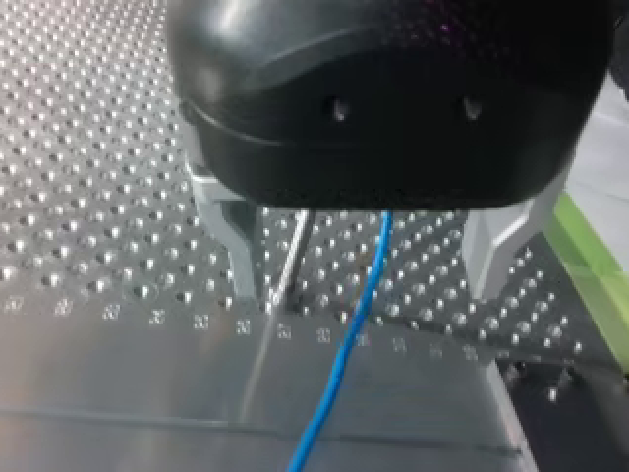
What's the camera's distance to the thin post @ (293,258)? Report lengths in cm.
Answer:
29.0 centimeters.
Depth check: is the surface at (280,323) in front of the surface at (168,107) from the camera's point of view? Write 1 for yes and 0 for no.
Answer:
1
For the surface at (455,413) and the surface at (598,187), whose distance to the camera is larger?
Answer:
The surface at (598,187).
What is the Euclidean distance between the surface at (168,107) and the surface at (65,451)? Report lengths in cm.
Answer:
27.3 centimeters.
